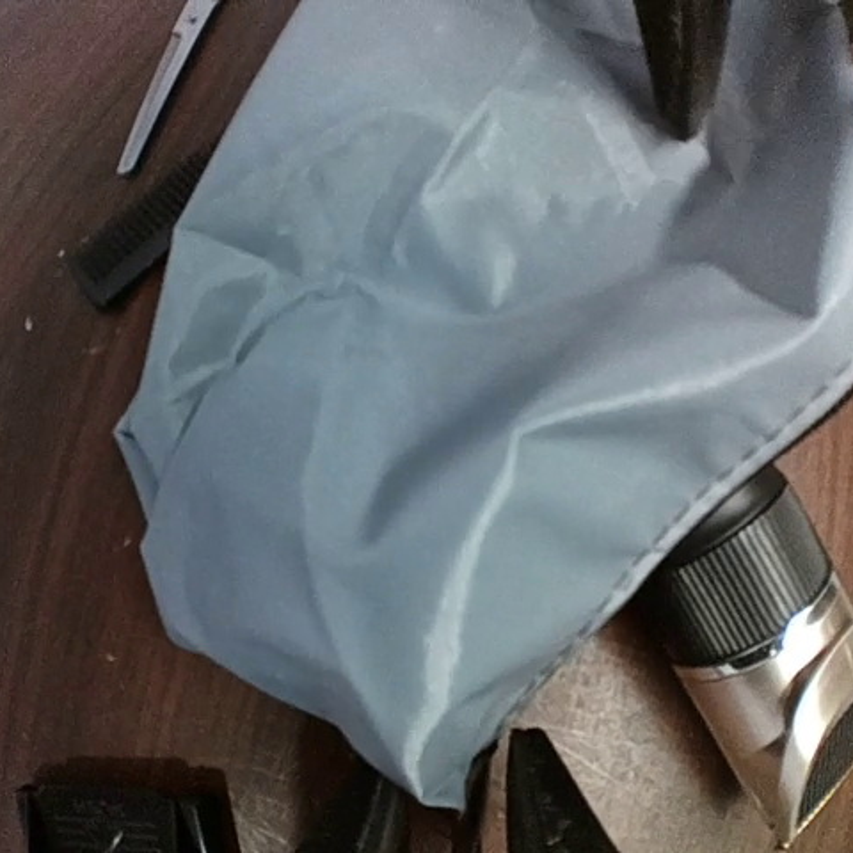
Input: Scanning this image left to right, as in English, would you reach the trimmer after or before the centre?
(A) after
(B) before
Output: (A)
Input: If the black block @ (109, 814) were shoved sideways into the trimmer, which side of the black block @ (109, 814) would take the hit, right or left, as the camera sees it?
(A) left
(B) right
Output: (B)
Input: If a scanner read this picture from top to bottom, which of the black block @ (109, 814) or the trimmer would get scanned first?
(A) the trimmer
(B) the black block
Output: (A)
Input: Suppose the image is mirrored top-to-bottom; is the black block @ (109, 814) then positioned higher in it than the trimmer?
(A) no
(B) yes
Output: (B)
